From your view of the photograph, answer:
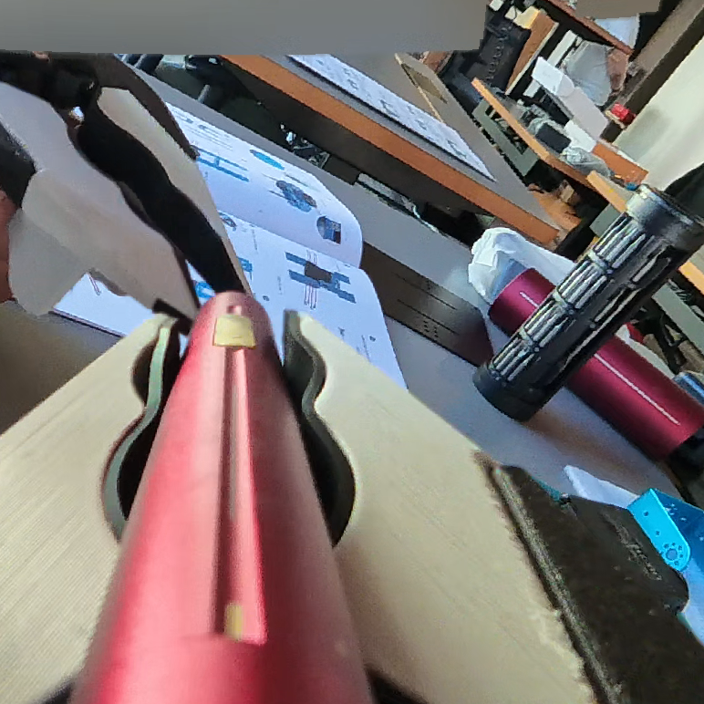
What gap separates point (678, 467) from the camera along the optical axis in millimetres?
718

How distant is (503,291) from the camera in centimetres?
72.1

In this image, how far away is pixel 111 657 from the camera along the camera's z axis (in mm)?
51

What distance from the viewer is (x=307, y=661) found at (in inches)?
2.03

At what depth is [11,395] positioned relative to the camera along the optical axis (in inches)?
11.68

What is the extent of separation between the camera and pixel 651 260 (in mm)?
533
